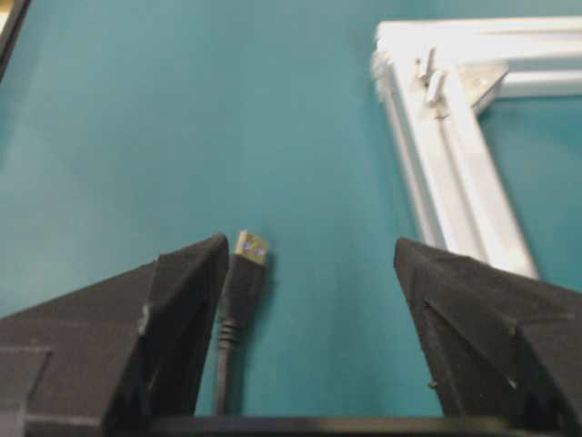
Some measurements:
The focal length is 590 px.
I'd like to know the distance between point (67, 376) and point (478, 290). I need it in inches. 2.6 in
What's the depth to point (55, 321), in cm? 8.2 cm
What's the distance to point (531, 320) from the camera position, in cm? 8.5 cm
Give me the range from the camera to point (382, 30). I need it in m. 0.296 m
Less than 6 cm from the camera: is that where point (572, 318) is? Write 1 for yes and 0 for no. 0
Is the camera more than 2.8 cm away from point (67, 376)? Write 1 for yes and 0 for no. 1
